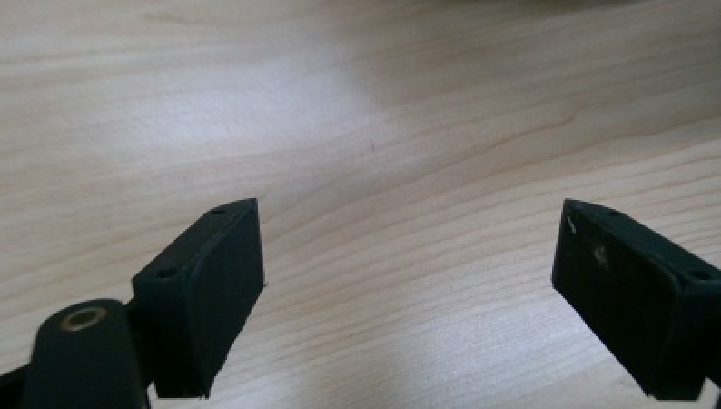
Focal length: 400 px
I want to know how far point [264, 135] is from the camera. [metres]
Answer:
0.183
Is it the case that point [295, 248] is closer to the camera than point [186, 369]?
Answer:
no
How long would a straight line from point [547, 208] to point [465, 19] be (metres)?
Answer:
0.103
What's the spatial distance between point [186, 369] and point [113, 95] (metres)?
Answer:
0.157
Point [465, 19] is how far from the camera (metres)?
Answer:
0.197
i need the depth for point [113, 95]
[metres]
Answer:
0.181
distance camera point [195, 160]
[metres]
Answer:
0.180
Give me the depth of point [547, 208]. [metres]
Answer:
0.190
